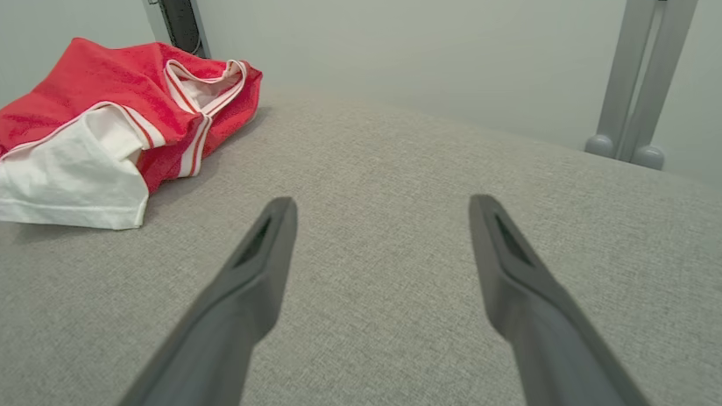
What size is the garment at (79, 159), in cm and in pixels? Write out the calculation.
Real size: about 22.7 cm
Opposite edges: (14, 221), (190, 54)
Size in pixels = sqrt((190 - 14)^2 + (221 - 54)^2) = 243 px
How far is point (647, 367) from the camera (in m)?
0.208
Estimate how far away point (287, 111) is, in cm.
50.8
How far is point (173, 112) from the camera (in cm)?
37.2
